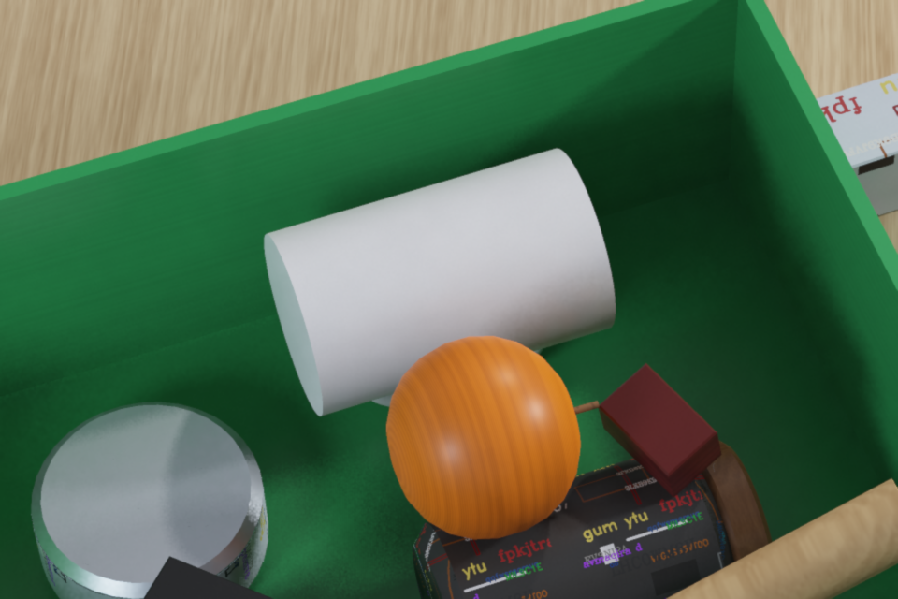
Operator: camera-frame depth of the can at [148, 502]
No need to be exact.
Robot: I'd estimate 1.3m.
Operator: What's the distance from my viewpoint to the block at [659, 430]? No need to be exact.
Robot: I'd estimate 1.2m.
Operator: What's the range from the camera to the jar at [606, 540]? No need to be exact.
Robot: 1.2m, roughly.
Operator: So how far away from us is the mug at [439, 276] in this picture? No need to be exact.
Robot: Maybe 1.3m.
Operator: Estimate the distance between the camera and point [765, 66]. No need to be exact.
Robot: Its depth is about 1.3m.
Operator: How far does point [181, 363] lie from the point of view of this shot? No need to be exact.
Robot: That's 1.4m.
